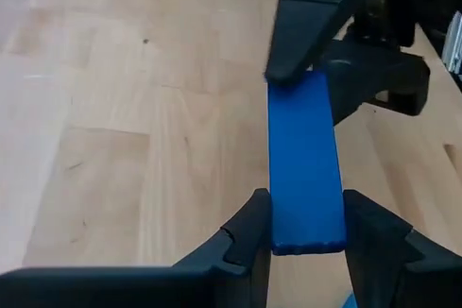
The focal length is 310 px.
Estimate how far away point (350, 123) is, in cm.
28.0
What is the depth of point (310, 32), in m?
0.109
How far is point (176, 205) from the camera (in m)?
0.179
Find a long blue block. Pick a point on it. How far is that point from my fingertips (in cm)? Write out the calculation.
Where the fingertips would meet: pixel (301, 211), depth ≈ 11.0 cm
Long blue block: pixel (305, 186), depth ≈ 10.0 cm
Ahead = object depth - fingertip depth = 10.0 - 11.0 = -1.0 cm
Right of the fingertips ≈ 0.0 cm
Down from the fingertips ≈ -1.0 cm
Straight-line distance = √(ahead² + right² + down²) = √((-1.0)² + 0.0² + (-1.0)²) = 1.4 cm
